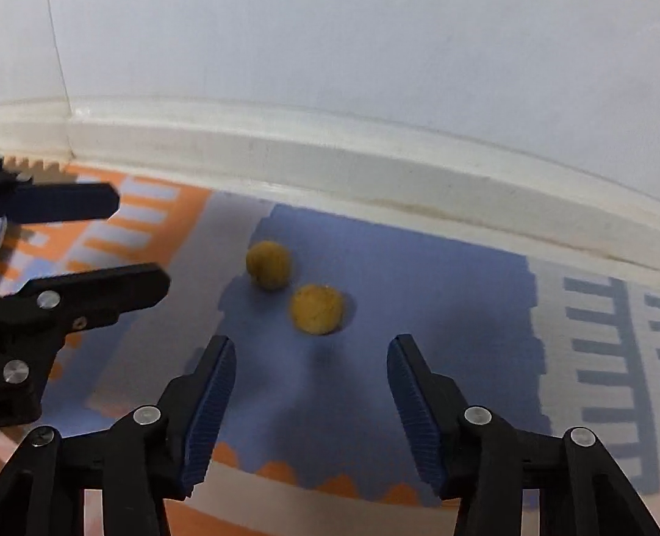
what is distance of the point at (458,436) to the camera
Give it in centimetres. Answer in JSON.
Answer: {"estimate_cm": 7.6}
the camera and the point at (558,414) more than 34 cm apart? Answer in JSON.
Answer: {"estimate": false}
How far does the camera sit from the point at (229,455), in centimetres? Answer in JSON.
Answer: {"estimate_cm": 15.0}
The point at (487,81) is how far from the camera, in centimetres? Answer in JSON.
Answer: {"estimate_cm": 21.0}
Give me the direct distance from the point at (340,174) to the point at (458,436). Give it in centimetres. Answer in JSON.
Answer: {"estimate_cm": 22.2}
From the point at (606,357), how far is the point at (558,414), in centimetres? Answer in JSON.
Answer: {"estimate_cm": 6.4}
